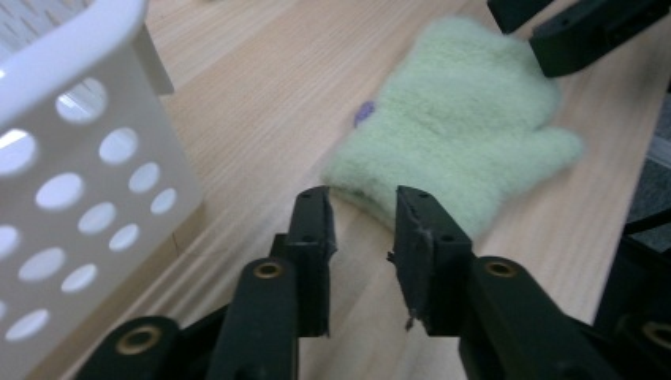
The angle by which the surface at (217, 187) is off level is 0 deg.
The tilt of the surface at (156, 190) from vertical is 3 deg.
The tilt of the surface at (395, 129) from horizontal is 7 deg.
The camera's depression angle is 62 deg.
